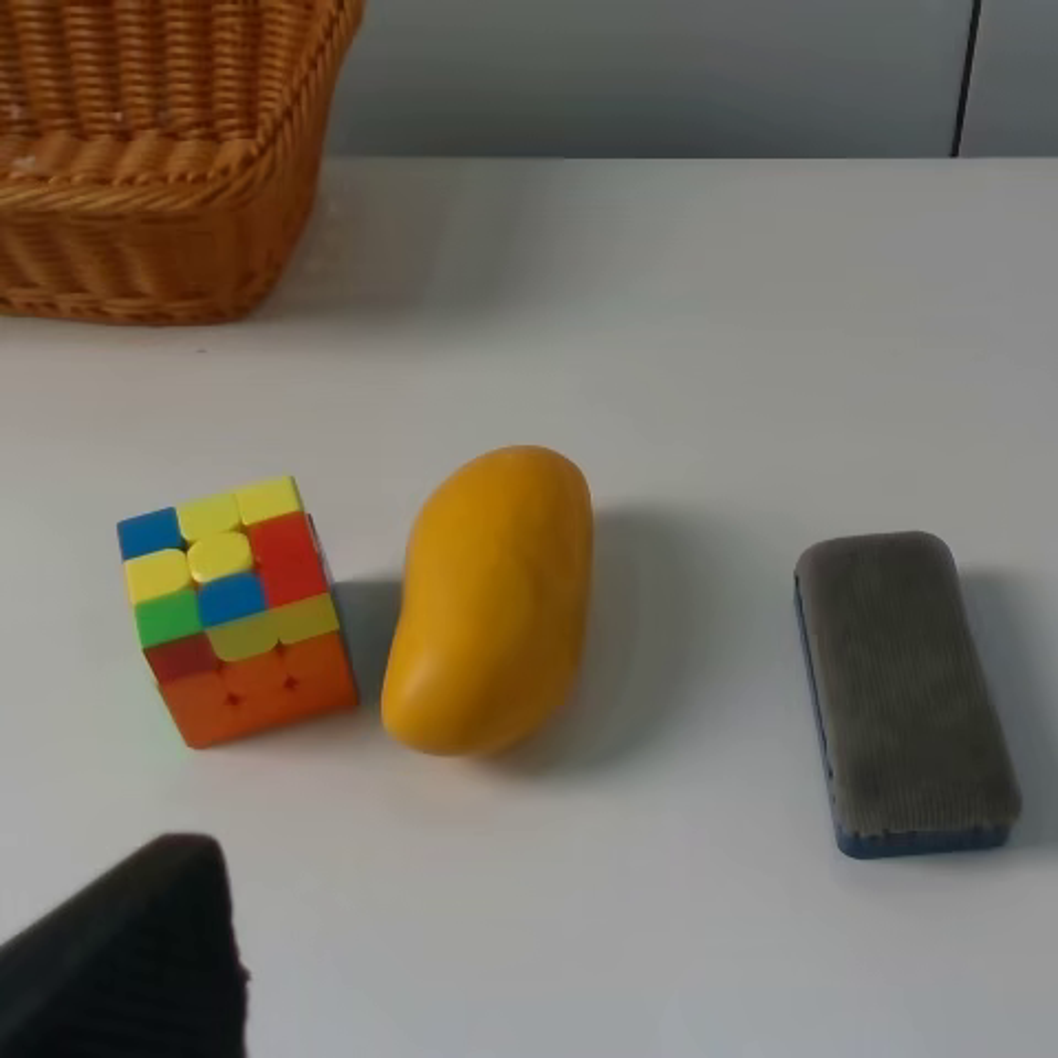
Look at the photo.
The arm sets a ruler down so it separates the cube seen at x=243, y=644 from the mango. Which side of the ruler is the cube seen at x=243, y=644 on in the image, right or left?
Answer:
left
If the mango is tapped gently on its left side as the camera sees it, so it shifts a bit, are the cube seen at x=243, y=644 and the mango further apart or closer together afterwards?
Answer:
further apart
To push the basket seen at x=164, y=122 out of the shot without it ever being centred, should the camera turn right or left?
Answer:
right
